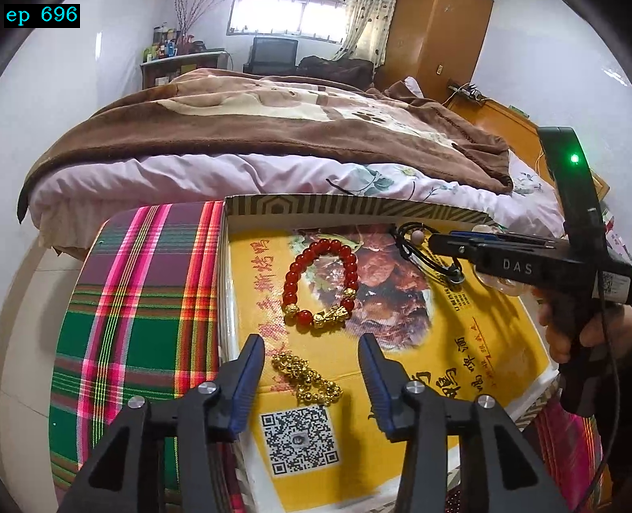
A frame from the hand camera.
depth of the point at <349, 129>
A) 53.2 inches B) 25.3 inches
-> B) 25.3 inches
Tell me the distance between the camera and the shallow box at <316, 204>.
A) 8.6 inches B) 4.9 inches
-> A) 8.6 inches
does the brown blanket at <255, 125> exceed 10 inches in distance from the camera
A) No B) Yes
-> B) Yes
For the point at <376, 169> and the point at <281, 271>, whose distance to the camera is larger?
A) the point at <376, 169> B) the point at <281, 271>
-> A) the point at <376, 169>
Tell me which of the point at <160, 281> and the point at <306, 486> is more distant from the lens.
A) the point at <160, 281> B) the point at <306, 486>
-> A) the point at <160, 281>
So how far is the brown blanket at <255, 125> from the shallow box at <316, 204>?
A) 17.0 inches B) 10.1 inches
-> A) 17.0 inches
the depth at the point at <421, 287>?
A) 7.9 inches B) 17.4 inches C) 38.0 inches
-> A) 7.9 inches
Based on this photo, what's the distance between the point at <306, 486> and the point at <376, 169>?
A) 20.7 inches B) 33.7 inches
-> A) 20.7 inches
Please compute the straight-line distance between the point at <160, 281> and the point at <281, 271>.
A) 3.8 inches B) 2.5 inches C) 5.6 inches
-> A) 3.8 inches
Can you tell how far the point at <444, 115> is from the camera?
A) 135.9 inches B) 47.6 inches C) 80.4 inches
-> B) 47.6 inches
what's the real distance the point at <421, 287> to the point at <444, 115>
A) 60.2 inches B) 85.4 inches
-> A) 60.2 inches
